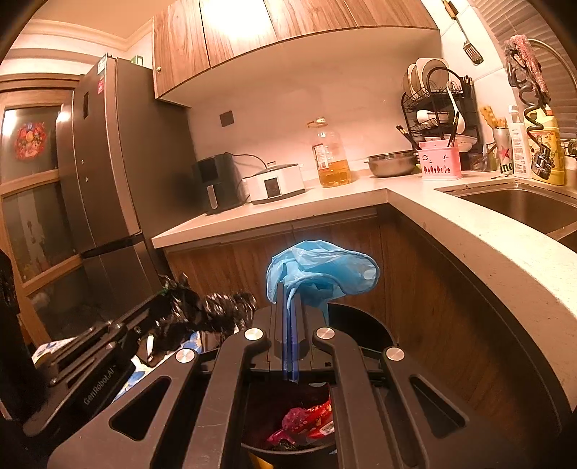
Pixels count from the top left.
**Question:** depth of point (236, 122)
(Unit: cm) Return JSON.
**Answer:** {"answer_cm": 122.2}

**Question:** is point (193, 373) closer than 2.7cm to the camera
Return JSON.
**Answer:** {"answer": false}

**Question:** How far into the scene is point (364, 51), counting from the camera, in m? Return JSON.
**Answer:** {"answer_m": 0.869}

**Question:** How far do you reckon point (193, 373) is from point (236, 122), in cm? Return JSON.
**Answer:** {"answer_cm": 140.8}

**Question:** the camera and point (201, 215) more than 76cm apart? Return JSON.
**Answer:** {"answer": true}

